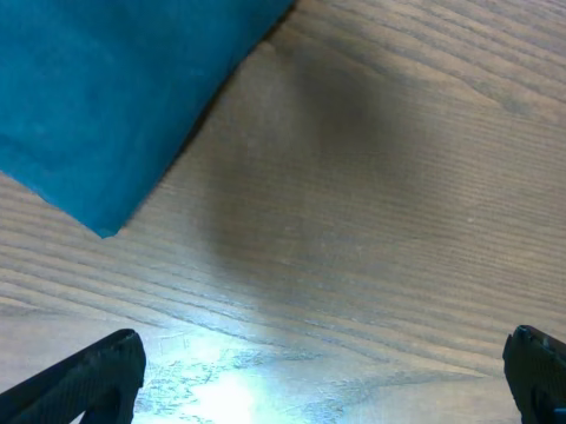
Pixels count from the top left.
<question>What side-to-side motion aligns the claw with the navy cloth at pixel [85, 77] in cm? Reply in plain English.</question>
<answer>10.5 cm to the left, approximately.</answer>
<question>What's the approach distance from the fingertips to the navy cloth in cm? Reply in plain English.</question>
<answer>It's 10.5 cm.</answer>
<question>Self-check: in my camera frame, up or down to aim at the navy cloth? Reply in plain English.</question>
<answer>Go up.</answer>
